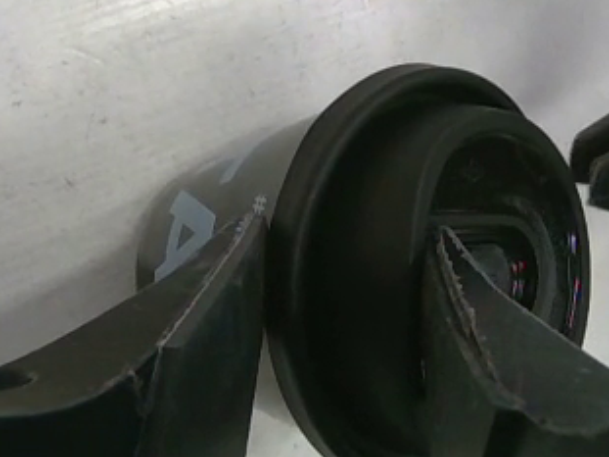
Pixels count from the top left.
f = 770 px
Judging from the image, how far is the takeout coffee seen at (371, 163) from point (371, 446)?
about 5.2 centimetres
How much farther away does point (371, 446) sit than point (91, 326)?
about 5.0 centimetres
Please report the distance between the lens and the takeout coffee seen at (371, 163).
about 14.5 centimetres
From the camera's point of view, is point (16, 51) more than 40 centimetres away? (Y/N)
N
